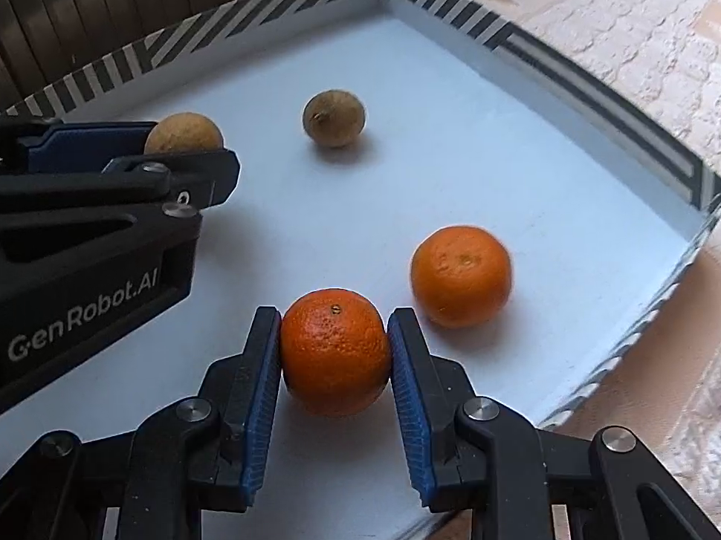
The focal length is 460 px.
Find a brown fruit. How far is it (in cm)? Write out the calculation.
Pixel: (332, 116)
Endpoints: (302, 119), (365, 119)
Apparent size = 365 − 302 = 63 px
Real size ≈ 2.5 cm
Depth = focal length × real size / apparent size = 460 × 2.5 / 63 = 18.3 cm
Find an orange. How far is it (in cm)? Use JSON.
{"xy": [337, 361], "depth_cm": 10.2}
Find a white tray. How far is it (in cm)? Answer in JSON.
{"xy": [485, 130], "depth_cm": 19.5}
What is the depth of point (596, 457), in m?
0.061
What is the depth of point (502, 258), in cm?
12.6
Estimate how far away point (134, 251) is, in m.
0.070
